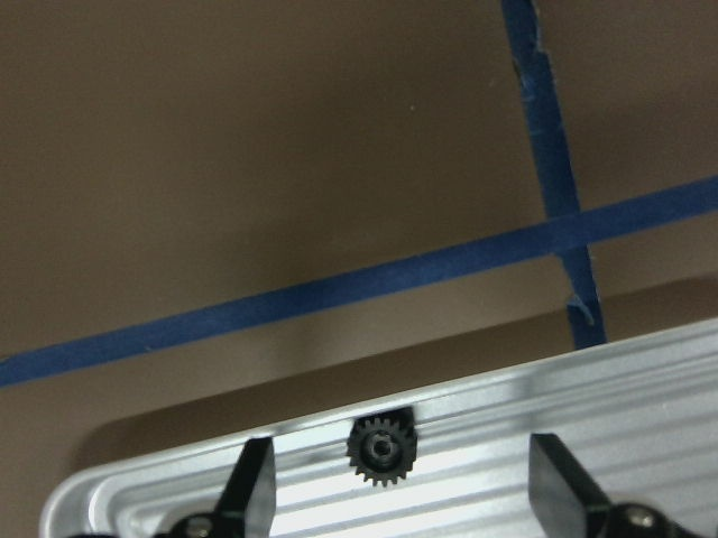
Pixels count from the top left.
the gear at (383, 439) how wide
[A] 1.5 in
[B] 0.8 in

[B] 0.8 in

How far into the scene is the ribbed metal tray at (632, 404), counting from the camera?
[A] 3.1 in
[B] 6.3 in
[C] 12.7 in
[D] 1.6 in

[B] 6.3 in

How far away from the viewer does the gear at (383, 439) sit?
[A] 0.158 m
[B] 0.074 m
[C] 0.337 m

[A] 0.158 m

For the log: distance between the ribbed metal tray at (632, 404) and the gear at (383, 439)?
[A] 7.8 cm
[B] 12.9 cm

[A] 7.8 cm

